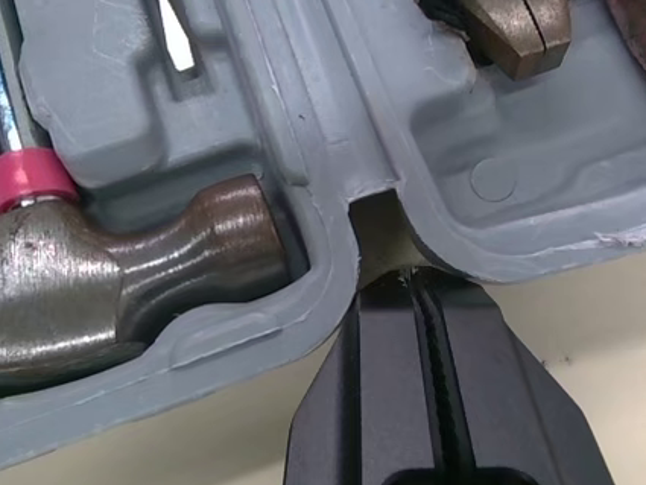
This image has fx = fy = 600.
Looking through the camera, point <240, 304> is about 87 mm away.
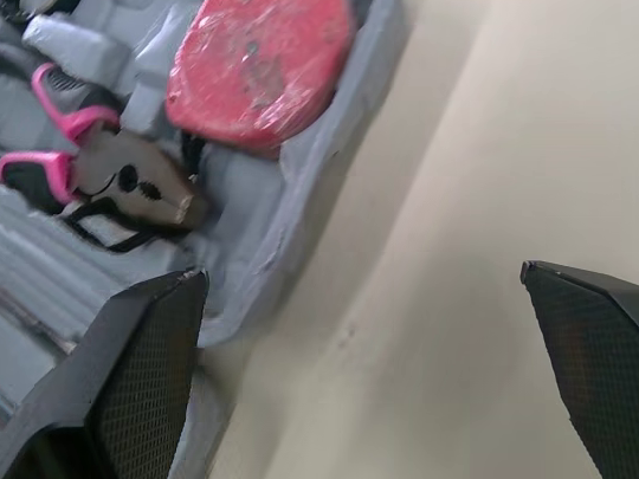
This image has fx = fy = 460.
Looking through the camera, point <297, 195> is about 120 mm away.
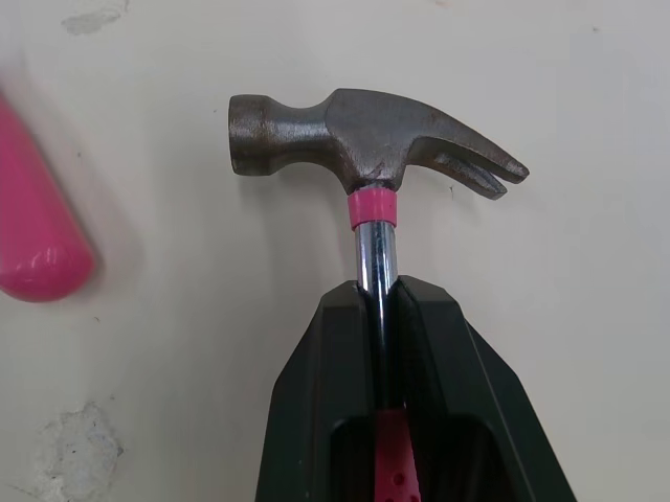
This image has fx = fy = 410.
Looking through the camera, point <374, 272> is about 93 mm away.
